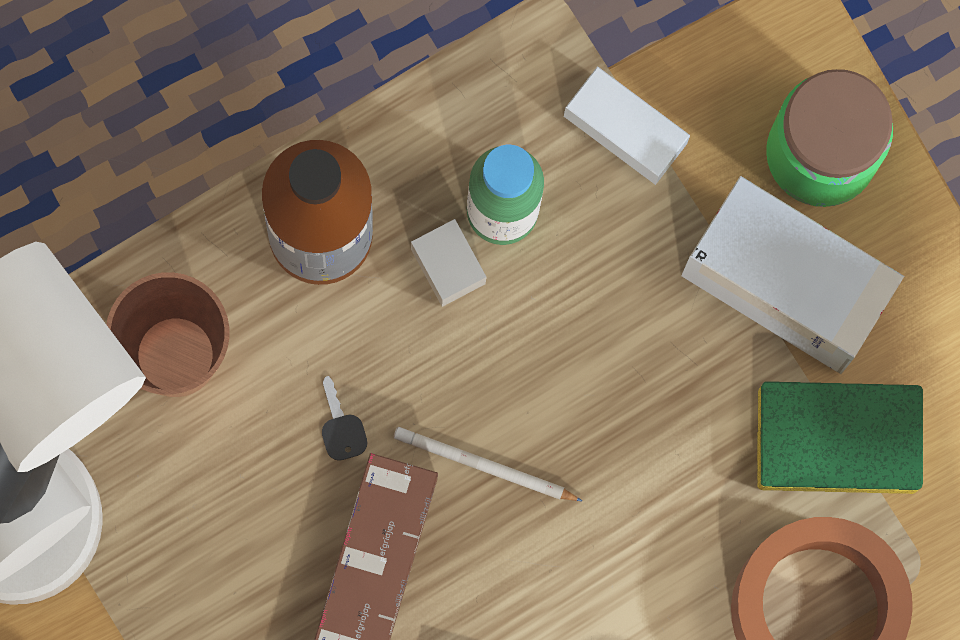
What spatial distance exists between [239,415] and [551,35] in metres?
0.311

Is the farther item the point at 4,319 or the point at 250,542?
the point at 250,542

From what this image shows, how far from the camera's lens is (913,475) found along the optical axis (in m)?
2.307

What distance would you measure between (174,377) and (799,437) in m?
0.388

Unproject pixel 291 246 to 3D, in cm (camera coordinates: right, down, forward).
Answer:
(-11.2, -4.4, 223.6)

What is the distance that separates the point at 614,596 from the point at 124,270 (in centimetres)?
36.6

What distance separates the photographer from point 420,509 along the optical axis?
2.285 m

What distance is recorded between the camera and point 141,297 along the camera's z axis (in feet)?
7.461

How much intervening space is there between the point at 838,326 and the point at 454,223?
0.247m

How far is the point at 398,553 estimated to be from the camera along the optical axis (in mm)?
2281

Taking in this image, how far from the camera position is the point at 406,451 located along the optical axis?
91.68 inches

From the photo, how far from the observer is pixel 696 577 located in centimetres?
232.0

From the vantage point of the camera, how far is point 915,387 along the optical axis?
7.599 ft

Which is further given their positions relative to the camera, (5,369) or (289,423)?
(289,423)

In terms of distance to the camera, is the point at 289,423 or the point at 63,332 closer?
the point at 63,332

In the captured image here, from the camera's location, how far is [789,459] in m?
2.307

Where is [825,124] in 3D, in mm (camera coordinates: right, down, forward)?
(209, -118, 2273)
